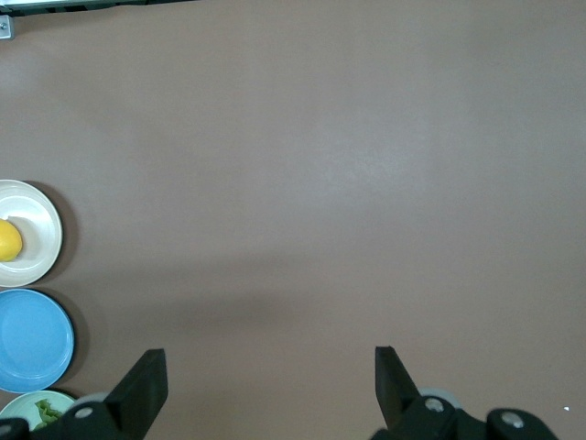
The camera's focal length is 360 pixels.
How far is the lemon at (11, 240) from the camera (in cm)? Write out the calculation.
Physical size ~ 6.6 cm
Endpoints: (11, 224), (11, 260)
Size in pixels = 260 - 224 = 36 px
Depth = focal length * physical size / size in pixels = 360 * 6.6 / 36 = 66.0 cm
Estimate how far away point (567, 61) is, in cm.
60.4
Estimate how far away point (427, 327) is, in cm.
64.1
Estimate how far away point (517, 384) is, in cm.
63.7
